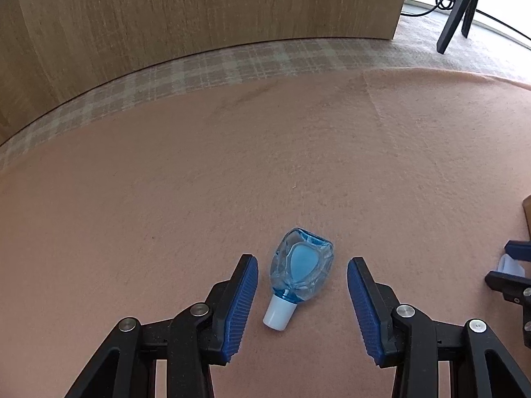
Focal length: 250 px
How wide is the blue bottle, so I know how far to open the claw? [m] No need to be exact.
Answer:
0.03
What's the distance to the blue bottle from the camera position? [m] No need to be exact.
Answer:
0.14
